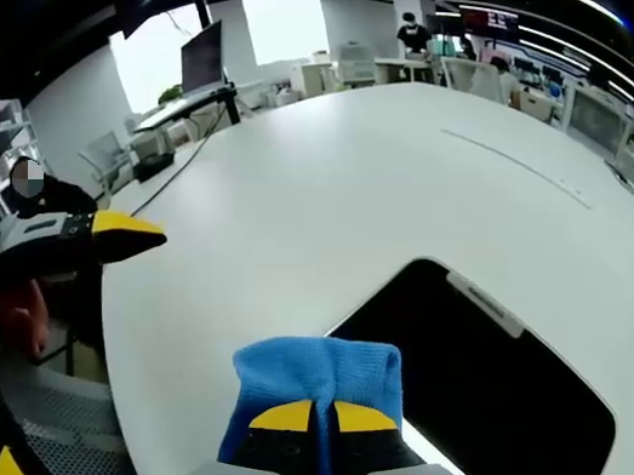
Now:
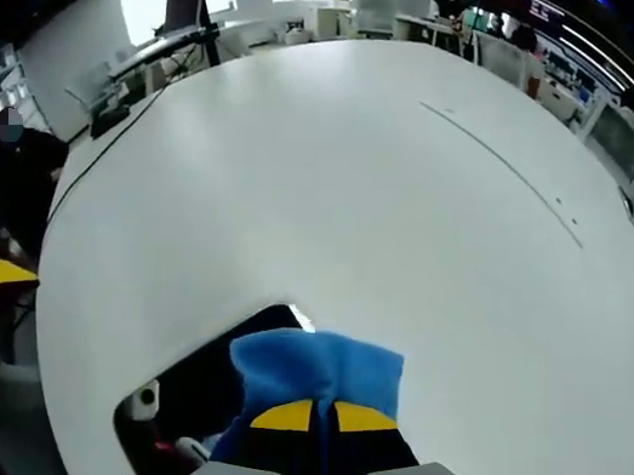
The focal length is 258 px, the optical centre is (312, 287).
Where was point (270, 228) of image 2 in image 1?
[379, 217]
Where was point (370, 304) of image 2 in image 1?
[472, 253]
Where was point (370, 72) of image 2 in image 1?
[384, 111]
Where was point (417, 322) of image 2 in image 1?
[505, 260]
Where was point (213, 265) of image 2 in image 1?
[343, 247]
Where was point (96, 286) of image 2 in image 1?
[199, 288]
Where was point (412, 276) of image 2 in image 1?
[489, 234]
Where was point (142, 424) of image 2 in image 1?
hidden
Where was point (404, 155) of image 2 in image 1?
[444, 165]
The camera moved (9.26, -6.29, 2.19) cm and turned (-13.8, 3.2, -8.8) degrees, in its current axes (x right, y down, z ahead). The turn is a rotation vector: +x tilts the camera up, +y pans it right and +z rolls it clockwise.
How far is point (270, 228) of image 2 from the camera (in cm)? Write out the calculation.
Match in image 1: (379, 217)
Lens distortion: small
Without the rotation = (379, 217) rotated by (13.8, -3.2, 8.8) degrees = (385, 158)
Shift in x = 385 - 270 = 115 px
Pixels from centre = 385 - 312 = 73 px
Depth = (focal length * move right - pixels from centre * move ahead) / shift = (258 * 9.26 - 73 * 2.19) / 115 = (2389.08 - 159.87) / 115 = 2229.21 / 115 = 19.4 cm
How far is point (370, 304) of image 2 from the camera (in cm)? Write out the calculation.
Match in image 1: (472, 253)
Lens distortion: too large to triangulate
Estimated depth ~ 15.9 cm
